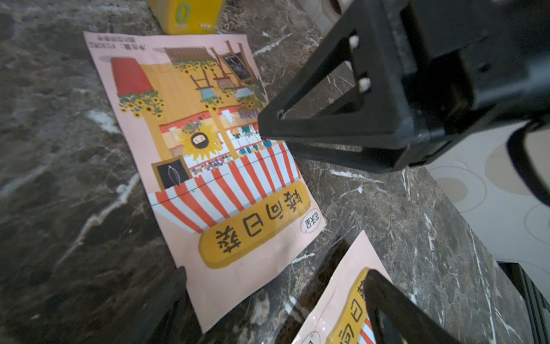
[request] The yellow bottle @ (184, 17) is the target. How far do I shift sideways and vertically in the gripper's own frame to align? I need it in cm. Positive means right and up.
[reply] [-6.5, 11.9]
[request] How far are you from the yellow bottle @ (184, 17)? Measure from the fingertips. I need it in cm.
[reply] 17.6
